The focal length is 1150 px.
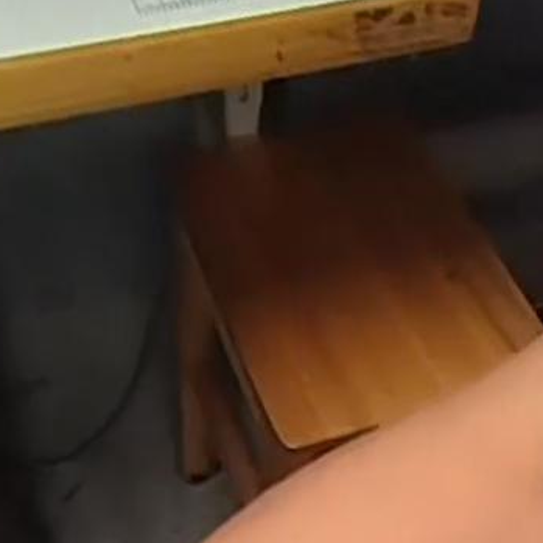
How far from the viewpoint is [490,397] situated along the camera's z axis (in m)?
0.283

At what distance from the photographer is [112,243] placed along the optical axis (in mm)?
1373

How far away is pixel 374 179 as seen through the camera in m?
0.954

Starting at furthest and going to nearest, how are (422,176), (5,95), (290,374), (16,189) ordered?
1. (16,189)
2. (422,176)
3. (290,374)
4. (5,95)

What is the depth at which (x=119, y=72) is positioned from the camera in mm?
548

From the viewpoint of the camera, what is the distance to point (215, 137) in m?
1.018

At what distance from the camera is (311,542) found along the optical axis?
0.267 meters

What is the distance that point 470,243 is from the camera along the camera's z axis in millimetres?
887

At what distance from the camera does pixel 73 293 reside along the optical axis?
1.365 meters

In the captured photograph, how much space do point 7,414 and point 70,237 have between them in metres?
0.219

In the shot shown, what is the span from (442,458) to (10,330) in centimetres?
109.5

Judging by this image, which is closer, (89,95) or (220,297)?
(89,95)

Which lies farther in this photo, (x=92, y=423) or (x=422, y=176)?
(x=92, y=423)

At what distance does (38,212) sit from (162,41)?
2.620ft

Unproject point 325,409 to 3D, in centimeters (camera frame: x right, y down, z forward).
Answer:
(3.8, 9.6, 79.3)

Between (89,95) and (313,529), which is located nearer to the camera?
(313,529)

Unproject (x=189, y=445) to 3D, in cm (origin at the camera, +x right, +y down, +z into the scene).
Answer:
(-9.1, 19.3, 125.9)

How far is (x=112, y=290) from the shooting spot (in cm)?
139.2

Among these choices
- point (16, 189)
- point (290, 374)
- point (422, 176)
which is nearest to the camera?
point (290, 374)

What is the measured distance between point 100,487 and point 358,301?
0.469m

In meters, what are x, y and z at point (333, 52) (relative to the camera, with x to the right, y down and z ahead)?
(0.031, -0.109, 0.583)

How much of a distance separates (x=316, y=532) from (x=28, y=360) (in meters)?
1.099

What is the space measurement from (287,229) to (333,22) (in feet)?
1.096
